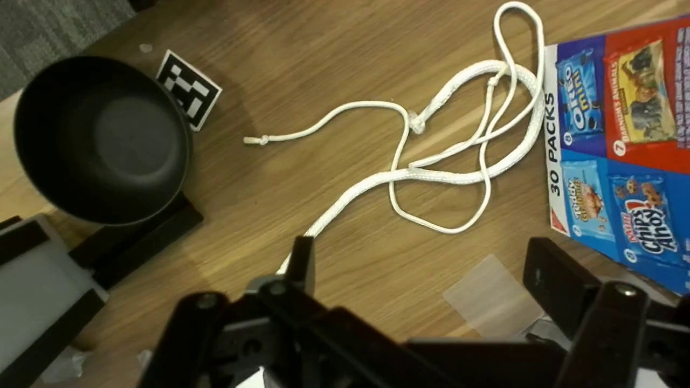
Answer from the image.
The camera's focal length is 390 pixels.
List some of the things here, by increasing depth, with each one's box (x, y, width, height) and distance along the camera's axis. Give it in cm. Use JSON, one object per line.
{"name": "snack variety pack box", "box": [544, 16, 146, 278], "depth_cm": 37.2}
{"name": "black bowl", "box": [14, 57, 178, 168], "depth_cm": 45.6}
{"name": "white rope", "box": [244, 2, 300, 235], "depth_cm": 50.0}

